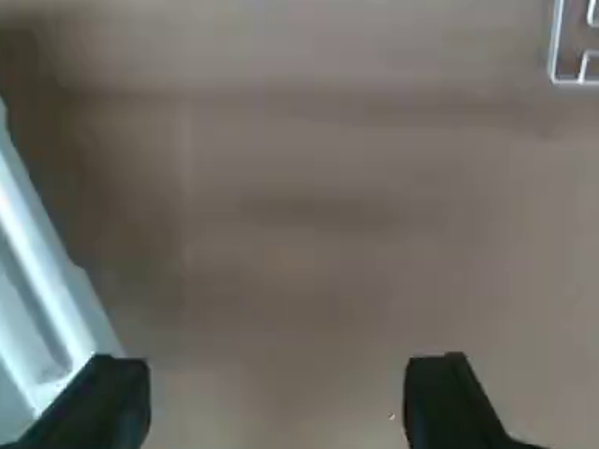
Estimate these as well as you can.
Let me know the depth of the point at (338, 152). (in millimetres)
530 millimetres
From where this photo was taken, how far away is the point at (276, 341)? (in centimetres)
61 centimetres
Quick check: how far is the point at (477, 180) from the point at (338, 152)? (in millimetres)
129 millimetres
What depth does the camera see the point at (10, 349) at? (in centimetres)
30 centimetres
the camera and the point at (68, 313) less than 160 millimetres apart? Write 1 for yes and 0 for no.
0
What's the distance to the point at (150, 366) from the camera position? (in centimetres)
62 centimetres
